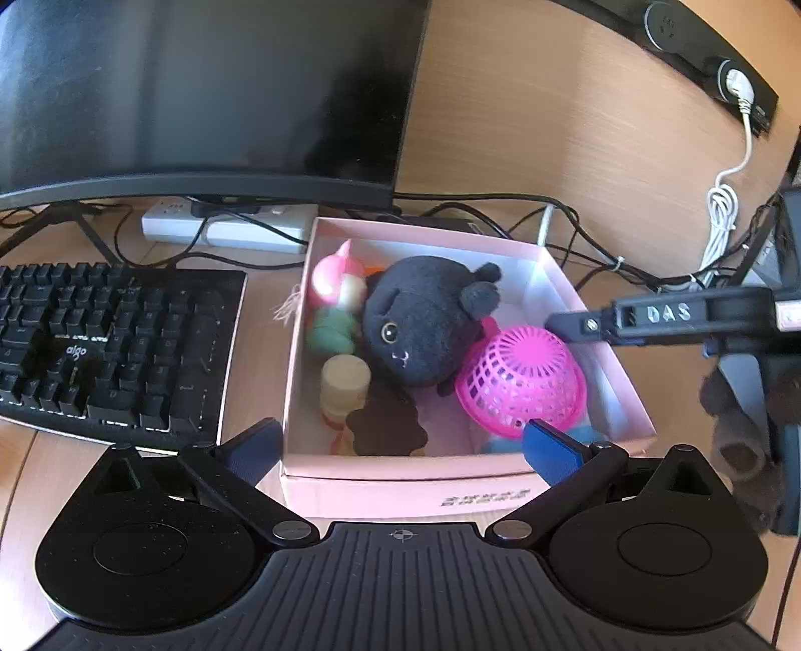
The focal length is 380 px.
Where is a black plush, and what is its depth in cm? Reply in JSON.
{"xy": [426, 306], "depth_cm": 18.8}
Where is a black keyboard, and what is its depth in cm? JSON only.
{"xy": [112, 353], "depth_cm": 17.8}
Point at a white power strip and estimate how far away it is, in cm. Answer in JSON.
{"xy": [168, 222], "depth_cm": 30.7}
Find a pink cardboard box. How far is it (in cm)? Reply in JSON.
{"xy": [451, 480], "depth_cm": 15.4}
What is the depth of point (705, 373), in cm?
34.8
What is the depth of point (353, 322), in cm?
20.8
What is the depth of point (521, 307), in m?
0.321
